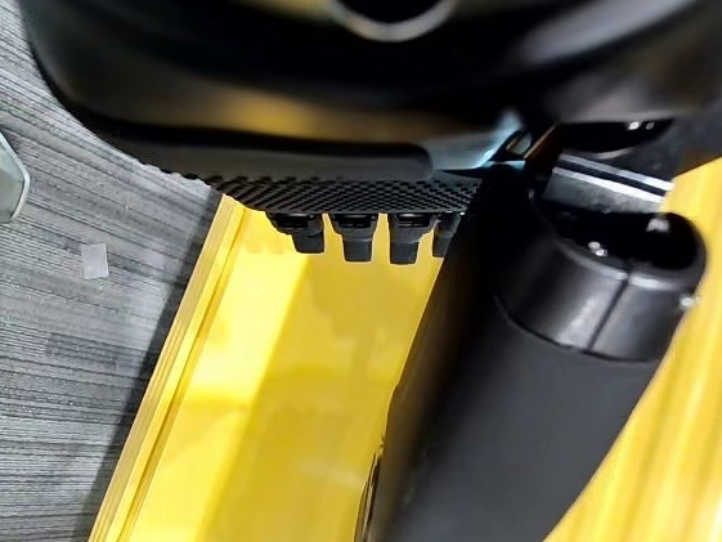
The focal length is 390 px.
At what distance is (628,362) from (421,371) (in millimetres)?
29

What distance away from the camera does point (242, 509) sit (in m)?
0.473

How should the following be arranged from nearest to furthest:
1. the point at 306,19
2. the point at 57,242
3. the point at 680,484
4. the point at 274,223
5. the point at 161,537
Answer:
the point at 306,19, the point at 680,484, the point at 274,223, the point at 161,537, the point at 57,242

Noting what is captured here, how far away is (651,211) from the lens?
0.050 meters

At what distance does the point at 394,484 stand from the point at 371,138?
0.059 m

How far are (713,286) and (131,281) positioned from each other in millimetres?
588

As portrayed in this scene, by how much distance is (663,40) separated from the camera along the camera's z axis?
36 mm

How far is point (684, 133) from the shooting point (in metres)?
0.045

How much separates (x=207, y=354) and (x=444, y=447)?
40.9cm

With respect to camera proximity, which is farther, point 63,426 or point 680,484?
point 63,426

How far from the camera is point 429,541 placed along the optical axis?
7.0 cm

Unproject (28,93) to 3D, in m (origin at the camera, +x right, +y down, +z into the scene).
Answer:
(-0.359, -0.192, 0.454)

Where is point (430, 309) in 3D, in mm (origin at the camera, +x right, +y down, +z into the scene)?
(12, 7, 66)

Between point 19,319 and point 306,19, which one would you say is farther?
point 19,319

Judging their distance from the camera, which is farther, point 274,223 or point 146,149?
point 274,223

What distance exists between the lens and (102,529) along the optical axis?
0.385 meters

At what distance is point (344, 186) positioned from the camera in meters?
0.080

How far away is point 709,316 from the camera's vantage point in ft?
0.333

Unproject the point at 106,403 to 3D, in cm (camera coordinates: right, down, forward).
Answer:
(-33.4, 17.5, 53.1)

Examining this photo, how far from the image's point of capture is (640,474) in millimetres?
101

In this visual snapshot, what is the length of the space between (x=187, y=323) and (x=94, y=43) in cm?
40.3

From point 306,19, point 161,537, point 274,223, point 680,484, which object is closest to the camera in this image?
point 306,19

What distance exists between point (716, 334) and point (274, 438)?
1.545 feet
